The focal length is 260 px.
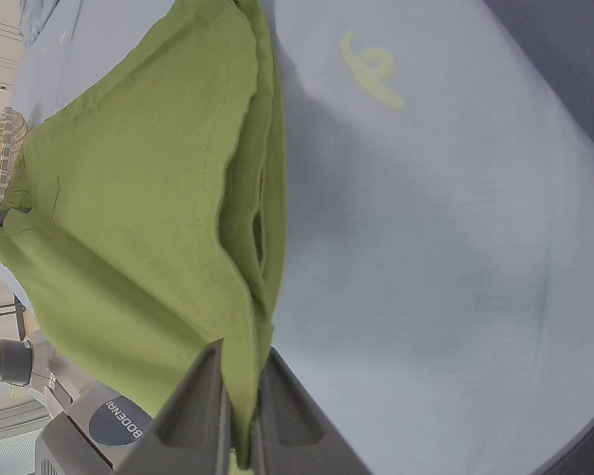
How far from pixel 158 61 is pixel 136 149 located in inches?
2.85

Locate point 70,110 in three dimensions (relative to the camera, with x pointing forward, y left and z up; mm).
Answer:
(210, 255, 145)

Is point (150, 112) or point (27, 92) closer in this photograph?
point (150, 112)

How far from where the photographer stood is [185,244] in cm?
14.4

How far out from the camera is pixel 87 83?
217 millimetres

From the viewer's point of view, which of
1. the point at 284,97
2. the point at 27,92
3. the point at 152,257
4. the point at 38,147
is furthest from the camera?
the point at 27,92

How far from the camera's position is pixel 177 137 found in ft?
0.50

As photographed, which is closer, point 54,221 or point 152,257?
point 152,257

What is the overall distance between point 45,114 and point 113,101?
270 mm

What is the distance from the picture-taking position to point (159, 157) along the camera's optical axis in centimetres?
15.9

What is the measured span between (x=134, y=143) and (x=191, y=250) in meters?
0.11

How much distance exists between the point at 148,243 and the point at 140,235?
0.036ft

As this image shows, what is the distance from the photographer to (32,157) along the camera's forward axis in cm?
26.2

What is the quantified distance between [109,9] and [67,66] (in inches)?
4.81

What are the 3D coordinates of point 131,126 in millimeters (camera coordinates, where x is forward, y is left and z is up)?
(172, 130, 89)

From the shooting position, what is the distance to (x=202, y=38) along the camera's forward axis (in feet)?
0.46

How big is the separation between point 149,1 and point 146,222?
0.22 meters

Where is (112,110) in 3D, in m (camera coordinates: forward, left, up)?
(0.183, 0.162, 0.114)

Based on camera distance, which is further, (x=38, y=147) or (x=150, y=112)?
(x=38, y=147)

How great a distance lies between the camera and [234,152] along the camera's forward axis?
12.1cm

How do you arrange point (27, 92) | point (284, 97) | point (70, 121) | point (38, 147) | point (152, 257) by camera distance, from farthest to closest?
1. point (27, 92)
2. point (38, 147)
3. point (70, 121)
4. point (152, 257)
5. point (284, 97)

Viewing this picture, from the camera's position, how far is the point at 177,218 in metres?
0.15

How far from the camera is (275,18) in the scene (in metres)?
0.12
